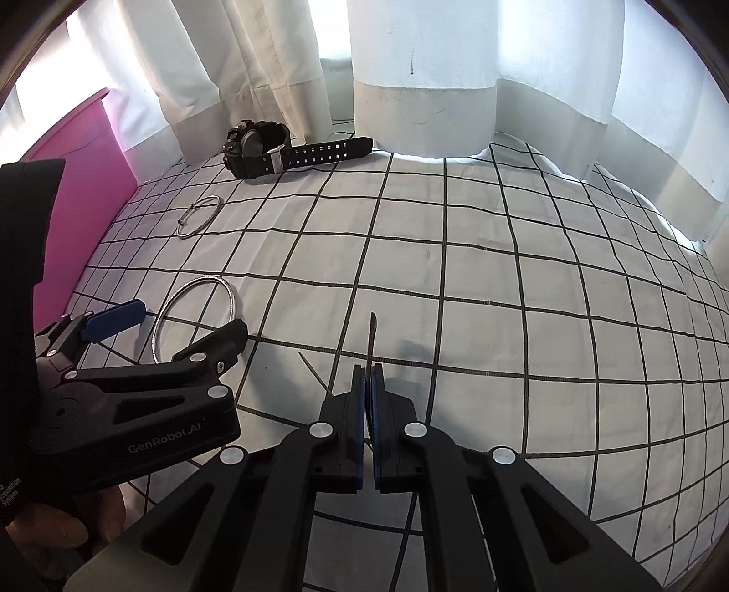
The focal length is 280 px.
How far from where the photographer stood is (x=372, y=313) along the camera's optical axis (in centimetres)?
14.6

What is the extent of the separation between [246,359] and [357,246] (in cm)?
9.4

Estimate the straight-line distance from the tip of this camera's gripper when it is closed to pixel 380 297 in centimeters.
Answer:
4.9

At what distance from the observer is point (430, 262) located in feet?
0.522

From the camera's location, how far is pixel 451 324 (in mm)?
138

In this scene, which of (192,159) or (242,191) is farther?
(192,159)

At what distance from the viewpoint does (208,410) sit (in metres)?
0.073

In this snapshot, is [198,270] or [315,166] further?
[315,166]

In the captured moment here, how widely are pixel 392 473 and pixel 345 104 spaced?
1.156 ft

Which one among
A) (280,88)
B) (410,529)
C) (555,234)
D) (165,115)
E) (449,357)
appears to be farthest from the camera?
(165,115)

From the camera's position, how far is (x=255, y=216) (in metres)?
0.199

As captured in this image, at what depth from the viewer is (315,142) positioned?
24.5 centimetres

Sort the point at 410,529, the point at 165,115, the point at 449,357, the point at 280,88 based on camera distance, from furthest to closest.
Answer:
1. the point at 165,115
2. the point at 280,88
3. the point at 449,357
4. the point at 410,529

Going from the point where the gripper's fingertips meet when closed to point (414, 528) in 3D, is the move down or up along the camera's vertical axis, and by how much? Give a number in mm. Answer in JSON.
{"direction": "down", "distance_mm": 56}

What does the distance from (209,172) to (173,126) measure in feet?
0.339

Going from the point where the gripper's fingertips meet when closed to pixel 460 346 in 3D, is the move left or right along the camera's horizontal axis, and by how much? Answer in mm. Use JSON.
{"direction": "right", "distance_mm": 45}

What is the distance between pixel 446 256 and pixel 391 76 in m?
0.148

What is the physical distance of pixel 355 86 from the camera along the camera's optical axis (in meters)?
0.189

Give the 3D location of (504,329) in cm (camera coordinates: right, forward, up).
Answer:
(7.2, 13.4, -1.0)

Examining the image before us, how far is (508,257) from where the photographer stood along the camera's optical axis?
15.6cm

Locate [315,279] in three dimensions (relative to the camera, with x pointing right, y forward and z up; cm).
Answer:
(-2.9, 16.1, 1.8)

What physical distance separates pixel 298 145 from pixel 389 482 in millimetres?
305

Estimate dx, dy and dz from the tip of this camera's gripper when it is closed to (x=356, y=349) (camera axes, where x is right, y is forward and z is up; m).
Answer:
(-0.006, 0.008, 0.017)

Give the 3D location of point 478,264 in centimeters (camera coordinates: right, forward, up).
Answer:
(6.6, 15.5, 2.8)

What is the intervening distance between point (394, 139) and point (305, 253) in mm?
133

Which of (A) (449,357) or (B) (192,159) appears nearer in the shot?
(A) (449,357)

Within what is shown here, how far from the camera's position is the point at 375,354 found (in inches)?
5.31
